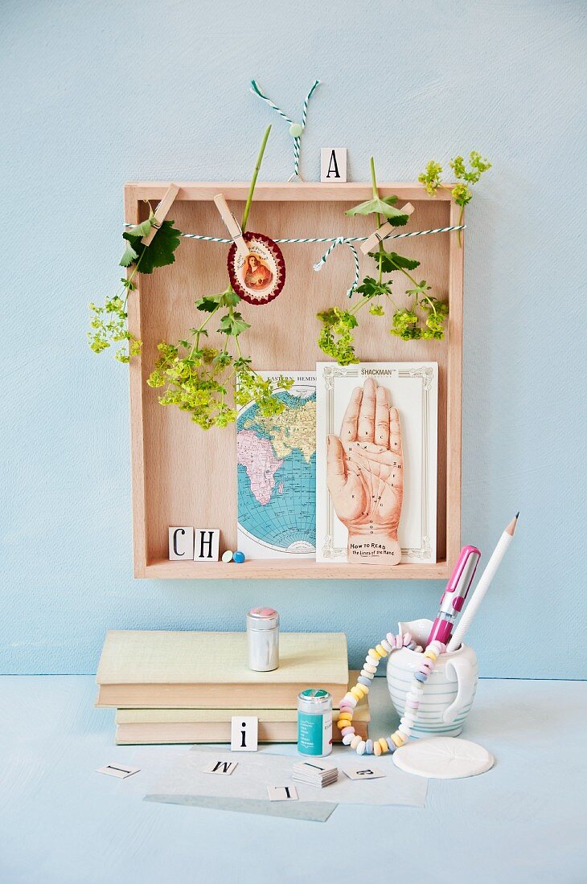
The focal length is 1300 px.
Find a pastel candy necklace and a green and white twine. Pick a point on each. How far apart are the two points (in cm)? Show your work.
Pastel candy necklace: pixel (409, 698), depth ≈ 101.1 cm
Green and white twine: pixel (330, 247), depth ≈ 111.0 cm
Gap in the image plane ≈ 37.1 cm
Depth gap = 111.0 - 101.1 = 9.9 cm
Distance = sqrt(gap in the image plane^2 + depth gap^2) = sqrt(37.1^2 + 9.9^2) = 38.4 cm
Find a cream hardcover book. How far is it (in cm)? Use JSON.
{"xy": [220, 723], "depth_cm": 103.1}
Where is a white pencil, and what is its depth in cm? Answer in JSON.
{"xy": [483, 585], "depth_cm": 103.0}
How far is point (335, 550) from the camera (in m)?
1.128
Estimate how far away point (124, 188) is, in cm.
109.2
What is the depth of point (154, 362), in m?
1.125
